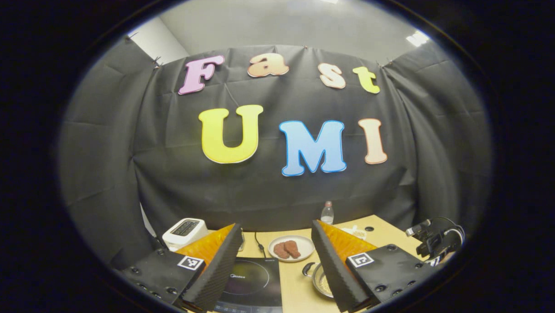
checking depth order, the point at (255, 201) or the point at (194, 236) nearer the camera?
point at (194, 236)
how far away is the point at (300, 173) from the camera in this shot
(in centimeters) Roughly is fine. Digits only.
75
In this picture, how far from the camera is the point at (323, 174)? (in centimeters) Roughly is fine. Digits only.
75
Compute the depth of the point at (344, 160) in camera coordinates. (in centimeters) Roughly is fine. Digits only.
75
